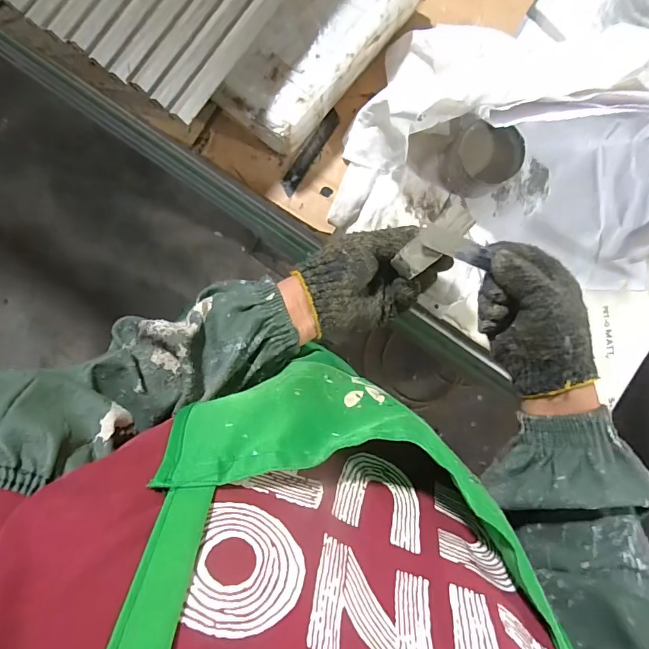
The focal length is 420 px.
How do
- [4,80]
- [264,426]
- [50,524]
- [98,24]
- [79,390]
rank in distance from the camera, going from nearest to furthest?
[50,524]
[264,426]
[79,390]
[98,24]
[4,80]

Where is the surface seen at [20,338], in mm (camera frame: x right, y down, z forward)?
(-973, 45, 1346)

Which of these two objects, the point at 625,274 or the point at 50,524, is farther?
the point at 625,274

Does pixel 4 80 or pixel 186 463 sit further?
pixel 4 80

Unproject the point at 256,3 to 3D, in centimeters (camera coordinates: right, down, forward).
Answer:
(-5.1, -24.1, 31.6)

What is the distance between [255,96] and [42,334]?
1.335 meters

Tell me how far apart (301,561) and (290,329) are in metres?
0.193

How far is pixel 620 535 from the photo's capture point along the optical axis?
0.307 meters

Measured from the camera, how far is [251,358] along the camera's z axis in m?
0.321

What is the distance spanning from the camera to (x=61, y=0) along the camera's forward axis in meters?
0.308

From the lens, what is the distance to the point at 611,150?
1.463 ft

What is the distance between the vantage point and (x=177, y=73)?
0.317m

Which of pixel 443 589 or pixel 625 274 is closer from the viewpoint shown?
pixel 443 589

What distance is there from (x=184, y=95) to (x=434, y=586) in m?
0.350

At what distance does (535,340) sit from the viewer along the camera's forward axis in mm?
321

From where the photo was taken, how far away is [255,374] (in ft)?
1.066

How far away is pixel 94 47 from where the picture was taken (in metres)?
0.312

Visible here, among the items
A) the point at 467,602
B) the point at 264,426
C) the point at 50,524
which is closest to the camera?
the point at 50,524

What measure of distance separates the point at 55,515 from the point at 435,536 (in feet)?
0.540

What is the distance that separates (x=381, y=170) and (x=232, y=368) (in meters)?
0.259

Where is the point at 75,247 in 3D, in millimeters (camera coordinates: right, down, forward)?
(-799, -246, 1349)

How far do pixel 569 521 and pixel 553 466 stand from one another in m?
0.047

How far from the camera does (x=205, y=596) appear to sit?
0.146 metres
